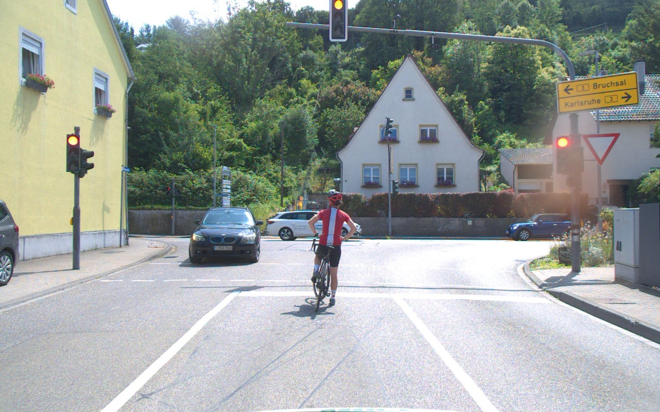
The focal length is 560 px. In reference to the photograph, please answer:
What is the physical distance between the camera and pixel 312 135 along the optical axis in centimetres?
5959

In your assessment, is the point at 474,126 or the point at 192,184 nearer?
the point at 192,184

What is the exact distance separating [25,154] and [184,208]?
20.7m

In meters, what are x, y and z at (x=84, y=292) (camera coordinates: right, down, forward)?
(-4.57, 1.56, 10.09)

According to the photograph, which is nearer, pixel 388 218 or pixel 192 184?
pixel 388 218

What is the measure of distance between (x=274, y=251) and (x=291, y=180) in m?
34.5

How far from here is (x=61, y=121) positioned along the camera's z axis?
16.4 metres

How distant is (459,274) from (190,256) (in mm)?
8551

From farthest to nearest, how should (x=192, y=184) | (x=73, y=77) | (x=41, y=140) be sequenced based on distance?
(x=192, y=184)
(x=73, y=77)
(x=41, y=140)

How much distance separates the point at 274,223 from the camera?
2680cm

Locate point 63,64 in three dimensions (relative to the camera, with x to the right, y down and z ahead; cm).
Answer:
(-807, -390, 1645)

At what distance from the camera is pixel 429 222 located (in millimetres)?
33393

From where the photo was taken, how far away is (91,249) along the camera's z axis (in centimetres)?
1810

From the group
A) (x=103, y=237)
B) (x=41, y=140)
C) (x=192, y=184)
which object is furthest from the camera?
(x=192, y=184)

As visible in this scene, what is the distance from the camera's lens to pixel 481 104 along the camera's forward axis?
6920 cm

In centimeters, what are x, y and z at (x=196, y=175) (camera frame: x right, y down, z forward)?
(-953, -178, 3797)

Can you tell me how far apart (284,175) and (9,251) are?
4206 centimetres

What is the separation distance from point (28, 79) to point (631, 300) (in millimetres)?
15079

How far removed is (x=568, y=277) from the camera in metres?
11.9

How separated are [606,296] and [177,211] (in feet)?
98.3

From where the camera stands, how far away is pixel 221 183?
126ft

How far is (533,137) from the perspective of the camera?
70037 mm
